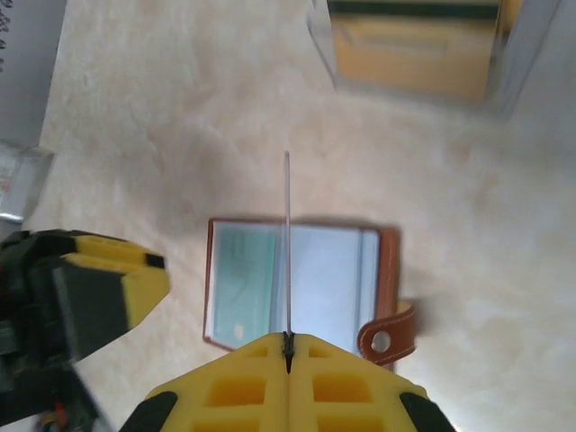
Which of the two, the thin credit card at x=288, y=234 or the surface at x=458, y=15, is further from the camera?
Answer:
the thin credit card at x=288, y=234
